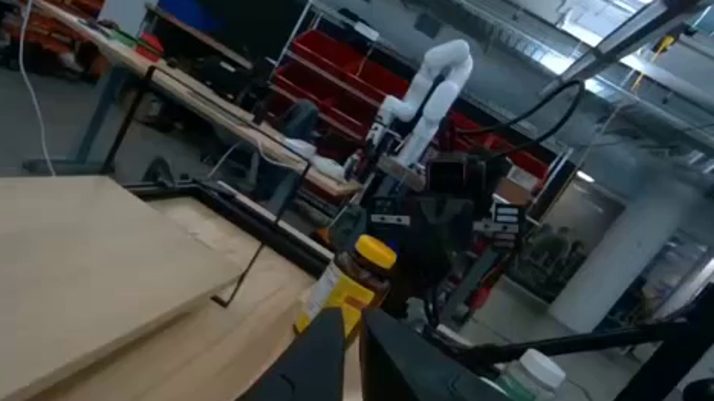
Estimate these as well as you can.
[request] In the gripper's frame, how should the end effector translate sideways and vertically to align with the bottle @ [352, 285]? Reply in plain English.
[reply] The in-plane displacement from the gripper axis to the bottle @ [352, 285] amounts to 3.1 centimetres to the right and 16.7 centimetres down.
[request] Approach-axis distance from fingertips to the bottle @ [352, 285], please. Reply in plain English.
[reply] The along-axis distance from the fingertips to the bottle @ [352, 285] works out to 40.2 centimetres.
